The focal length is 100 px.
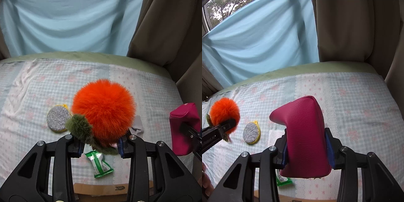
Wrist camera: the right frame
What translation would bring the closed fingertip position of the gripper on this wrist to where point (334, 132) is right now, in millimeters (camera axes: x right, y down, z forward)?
(109, 71, 199)

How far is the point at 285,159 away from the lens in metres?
0.070

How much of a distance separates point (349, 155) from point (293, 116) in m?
0.069

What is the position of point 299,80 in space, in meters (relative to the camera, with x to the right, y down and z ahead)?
(-0.021, -0.107, 0.506)

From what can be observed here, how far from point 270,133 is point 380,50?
0.813 metres

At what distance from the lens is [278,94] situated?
485mm

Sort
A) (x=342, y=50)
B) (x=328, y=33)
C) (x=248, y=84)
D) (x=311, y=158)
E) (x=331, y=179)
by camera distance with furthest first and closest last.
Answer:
(x=248, y=84) > (x=342, y=50) > (x=328, y=33) > (x=331, y=179) > (x=311, y=158)

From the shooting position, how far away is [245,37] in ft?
1.817

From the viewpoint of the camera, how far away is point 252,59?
2.433ft

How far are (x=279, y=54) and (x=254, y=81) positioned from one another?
12.72 inches

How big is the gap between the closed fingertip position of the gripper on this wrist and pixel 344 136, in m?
0.246

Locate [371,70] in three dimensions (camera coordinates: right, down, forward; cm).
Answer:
(42.5, -20.0, 46.7)

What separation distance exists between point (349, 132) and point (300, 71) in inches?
16.45

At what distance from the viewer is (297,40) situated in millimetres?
651

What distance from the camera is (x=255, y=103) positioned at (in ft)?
1.604

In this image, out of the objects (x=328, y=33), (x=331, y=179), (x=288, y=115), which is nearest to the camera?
(x=288, y=115)

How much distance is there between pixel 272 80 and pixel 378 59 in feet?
2.413

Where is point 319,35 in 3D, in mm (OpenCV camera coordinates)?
(94, -395, 466)

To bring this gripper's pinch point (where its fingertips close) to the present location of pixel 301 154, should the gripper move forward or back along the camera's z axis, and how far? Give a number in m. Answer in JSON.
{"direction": "back", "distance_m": 0.045}

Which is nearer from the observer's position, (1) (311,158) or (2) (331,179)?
(1) (311,158)

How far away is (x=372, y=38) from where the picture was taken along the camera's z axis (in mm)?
371

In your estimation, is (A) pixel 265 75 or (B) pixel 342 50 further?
(A) pixel 265 75

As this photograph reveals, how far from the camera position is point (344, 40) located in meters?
0.441

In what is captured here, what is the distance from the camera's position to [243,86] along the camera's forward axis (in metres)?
0.592

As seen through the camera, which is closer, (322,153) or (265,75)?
(322,153)

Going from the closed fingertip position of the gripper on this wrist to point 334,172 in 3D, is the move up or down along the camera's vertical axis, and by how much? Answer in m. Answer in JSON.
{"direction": "down", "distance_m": 0.196}

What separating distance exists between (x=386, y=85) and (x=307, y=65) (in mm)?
501
